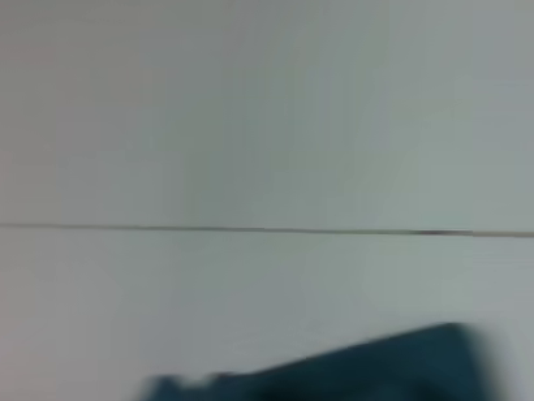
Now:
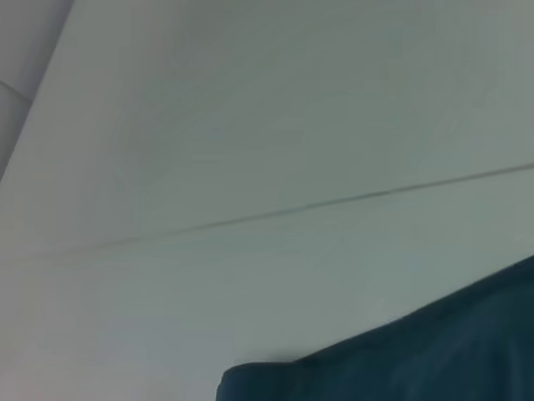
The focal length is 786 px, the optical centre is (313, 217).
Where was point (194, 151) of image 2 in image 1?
out of view
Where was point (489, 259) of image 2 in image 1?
[285, 333]
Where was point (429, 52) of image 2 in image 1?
[248, 82]
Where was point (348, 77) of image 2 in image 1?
[145, 87]
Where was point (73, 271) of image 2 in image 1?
out of view
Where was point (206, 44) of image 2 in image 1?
out of view
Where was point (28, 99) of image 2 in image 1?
out of view
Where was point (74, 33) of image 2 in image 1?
out of view
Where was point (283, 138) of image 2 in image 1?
[46, 139]
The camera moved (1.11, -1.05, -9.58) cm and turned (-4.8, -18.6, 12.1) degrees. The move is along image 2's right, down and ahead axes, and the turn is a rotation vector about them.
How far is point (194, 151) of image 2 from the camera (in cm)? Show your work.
In image 1: out of view, so can't triangulate
Depth by eye ≈ 68.8 cm
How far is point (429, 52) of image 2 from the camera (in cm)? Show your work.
In image 1: (248, 82)
Lens distortion: small
With the camera's turn undone = (248, 82) rotated by (4.8, 18.6, -12.1) degrees = (471, -1)
Parallax in y = -1 - 52 = -53 px
Pixels from centre = -1 - 217 = -218 px
Depth = (focal length · move down - pixels from centre · move ahead) / parallax = (786 · (-1.05) - (-218) · (-9.58)) / (-53) = (-825.3 - 2088.44) / (-53) = -2913.74 / (-53) = 55.0 cm
